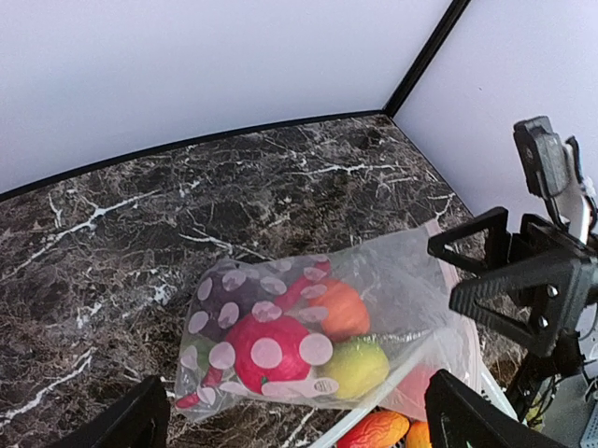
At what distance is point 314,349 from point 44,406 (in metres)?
0.332

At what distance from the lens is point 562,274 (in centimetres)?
13.2

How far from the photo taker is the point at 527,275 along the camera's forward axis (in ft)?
0.474

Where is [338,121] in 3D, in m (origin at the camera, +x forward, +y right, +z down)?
(0.739, 0.114, -0.249)

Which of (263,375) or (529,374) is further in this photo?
(529,374)

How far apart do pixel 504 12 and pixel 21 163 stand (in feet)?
3.379

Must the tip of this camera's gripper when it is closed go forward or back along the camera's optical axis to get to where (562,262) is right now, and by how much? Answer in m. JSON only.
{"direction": "forward", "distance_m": 0.043}

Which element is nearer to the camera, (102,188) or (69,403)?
(69,403)

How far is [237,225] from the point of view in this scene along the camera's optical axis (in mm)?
488

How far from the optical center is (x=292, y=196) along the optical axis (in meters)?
0.558

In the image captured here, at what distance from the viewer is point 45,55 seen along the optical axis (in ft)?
0.935

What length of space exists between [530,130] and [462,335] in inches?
7.03

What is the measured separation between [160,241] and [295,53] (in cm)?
41.0

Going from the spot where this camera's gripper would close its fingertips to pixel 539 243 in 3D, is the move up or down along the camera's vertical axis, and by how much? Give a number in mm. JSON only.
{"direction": "up", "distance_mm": 41}

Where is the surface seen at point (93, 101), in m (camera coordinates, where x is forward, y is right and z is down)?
(0.389, -0.292, -0.184)

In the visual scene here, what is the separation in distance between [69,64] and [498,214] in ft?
1.713

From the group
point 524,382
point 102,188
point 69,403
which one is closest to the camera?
point 69,403

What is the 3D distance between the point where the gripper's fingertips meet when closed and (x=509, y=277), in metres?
0.136

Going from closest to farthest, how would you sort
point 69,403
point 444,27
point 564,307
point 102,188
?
point 564,307 → point 69,403 → point 102,188 → point 444,27

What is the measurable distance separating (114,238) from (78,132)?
0.602 feet

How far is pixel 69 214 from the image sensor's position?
401 millimetres

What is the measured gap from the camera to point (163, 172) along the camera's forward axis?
0.498 metres

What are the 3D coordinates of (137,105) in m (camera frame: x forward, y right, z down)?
(0.447, -0.244, -0.191)

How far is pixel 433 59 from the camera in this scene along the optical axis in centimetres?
73.4

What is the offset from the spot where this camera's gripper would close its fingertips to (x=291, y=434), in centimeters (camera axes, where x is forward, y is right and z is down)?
(25.0, -0.1, 20.7)

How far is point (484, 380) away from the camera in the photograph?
13.55 inches

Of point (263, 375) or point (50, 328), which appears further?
point (50, 328)
